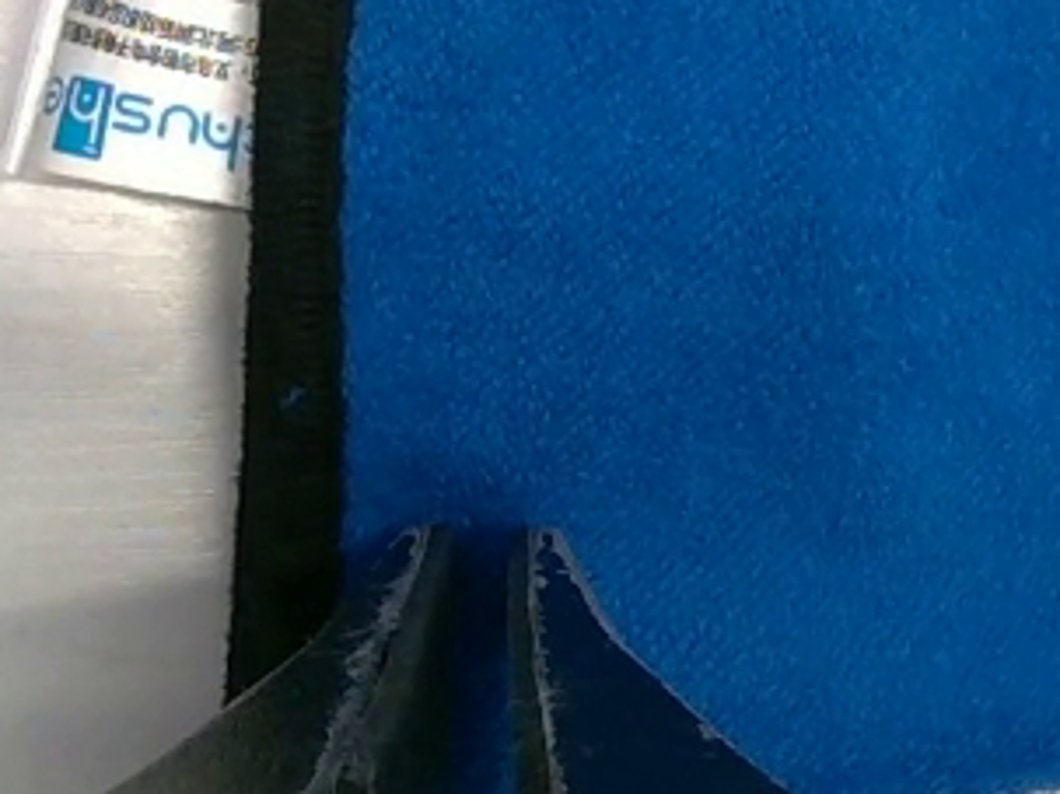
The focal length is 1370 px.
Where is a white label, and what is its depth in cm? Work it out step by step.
Position in the image: (138, 120)
Opposite edges: (26, 60), (250, 98)
Size in the image = sqrt((250 - 26)^2 + (98 - 60)^2) = 227 px
Physical size: about 2.2 cm
Distance = focal length * physical size / size in the image = 1370 * 2.2 / 227 = 13.3 cm
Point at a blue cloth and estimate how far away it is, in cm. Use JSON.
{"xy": [921, 180], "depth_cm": 17.4}
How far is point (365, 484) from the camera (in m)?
0.145
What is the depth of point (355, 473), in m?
0.144
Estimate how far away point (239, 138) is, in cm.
14.1
